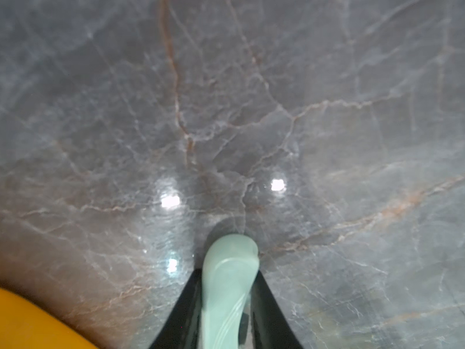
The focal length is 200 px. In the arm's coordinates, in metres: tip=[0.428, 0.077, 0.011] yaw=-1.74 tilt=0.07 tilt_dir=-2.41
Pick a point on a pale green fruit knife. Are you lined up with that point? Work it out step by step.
Pale green fruit knife: at (229, 290)
Where the gripper would land: (224, 281)
Error right in the picture ≈ 0.002 m
Error up in the picture ≈ 0.006 m, after correcting for the viewing angle (in raw pixels, the point is below the landing spot)
Picture right, in the arm's axes = (cos(yaw), sin(yaw)) = (cos(-1.74), sin(-1.74)) = (-0.168, -0.986)
Picture up, in the arm's axes = (-sin(yaw), cos(yaw)) = (0.986, -0.168)
Move = error right * picture right + error up * picture up = 0.002 * (-0.168, -0.986) + 0.006 * (0.986, -0.168) = (0.006, -0.003) m
New position = tip + move = (0.428, 0.077) + (0.006, -0.003) = (0.434, 0.074) m
Distance to move = sqrt(0.006^2 + (-0.003)^2) = 0.007 m
Lined up (within 0.02 m)? 0.007 < 0.02, so yes
